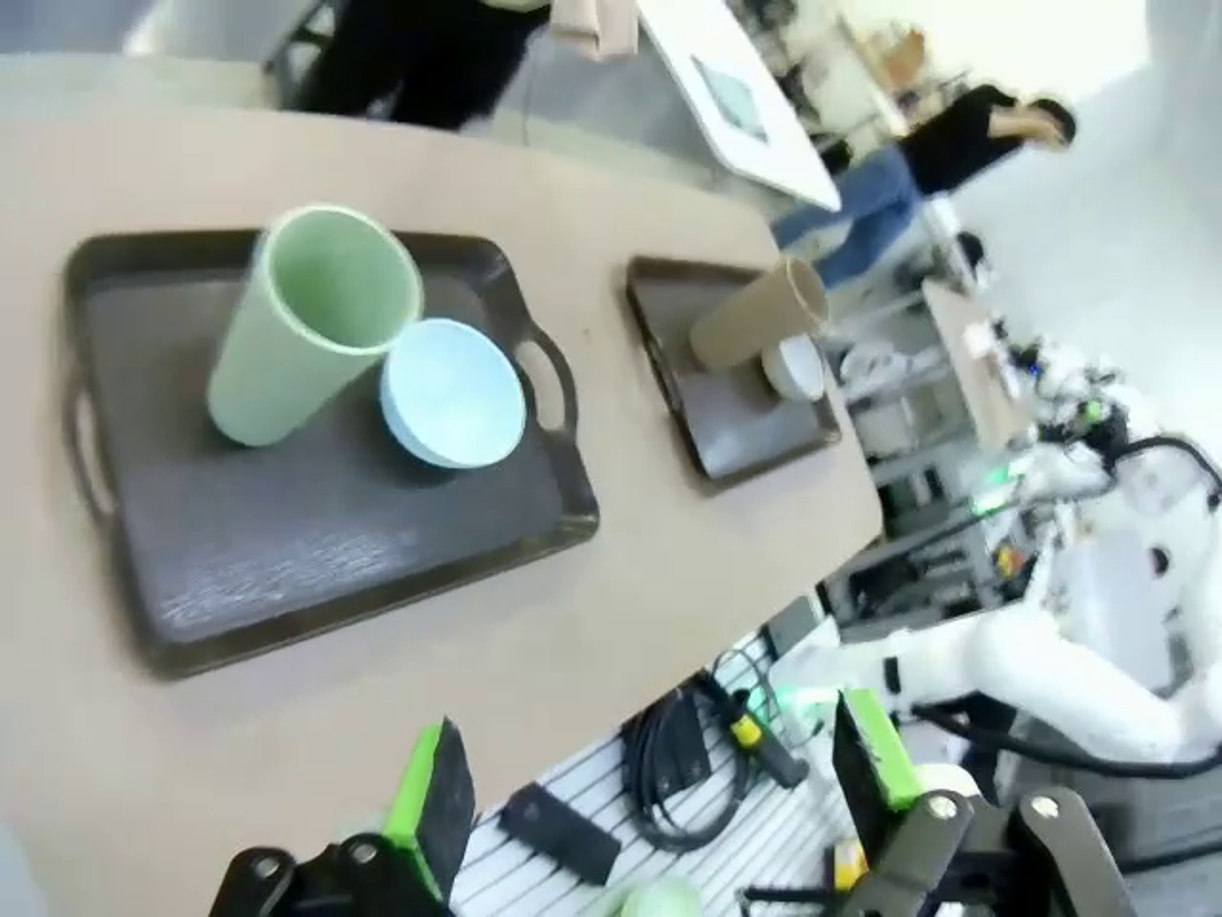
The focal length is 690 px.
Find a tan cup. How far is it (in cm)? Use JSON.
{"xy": [783, 304], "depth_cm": 72.4}
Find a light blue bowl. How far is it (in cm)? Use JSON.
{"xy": [451, 390], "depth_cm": 48.1}
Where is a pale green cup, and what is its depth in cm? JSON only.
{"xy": [333, 291], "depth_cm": 37.3}
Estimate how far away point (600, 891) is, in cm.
65.8
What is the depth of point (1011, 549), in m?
2.19
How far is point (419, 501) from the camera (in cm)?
49.4
